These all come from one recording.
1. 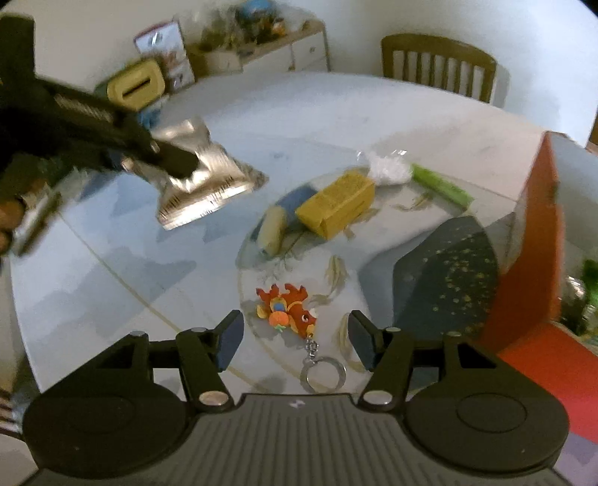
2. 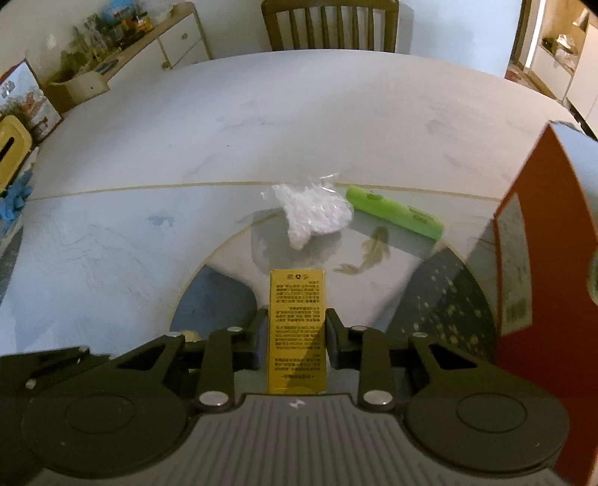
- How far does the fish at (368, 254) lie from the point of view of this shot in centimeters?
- 19.6 cm
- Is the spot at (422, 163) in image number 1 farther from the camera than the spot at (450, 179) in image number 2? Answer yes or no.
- yes
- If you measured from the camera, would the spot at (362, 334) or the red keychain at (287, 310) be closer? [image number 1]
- the spot at (362, 334)
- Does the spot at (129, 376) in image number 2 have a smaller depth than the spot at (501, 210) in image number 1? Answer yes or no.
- yes
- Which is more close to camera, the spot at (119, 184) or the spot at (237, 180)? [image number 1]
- the spot at (237, 180)
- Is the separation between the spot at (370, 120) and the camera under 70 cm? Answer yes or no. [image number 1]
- yes
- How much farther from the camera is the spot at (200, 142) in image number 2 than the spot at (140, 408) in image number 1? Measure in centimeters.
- 23.6 cm
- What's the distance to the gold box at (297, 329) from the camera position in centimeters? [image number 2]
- 12.8 cm
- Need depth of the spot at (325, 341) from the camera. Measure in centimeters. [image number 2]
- 12.4 cm
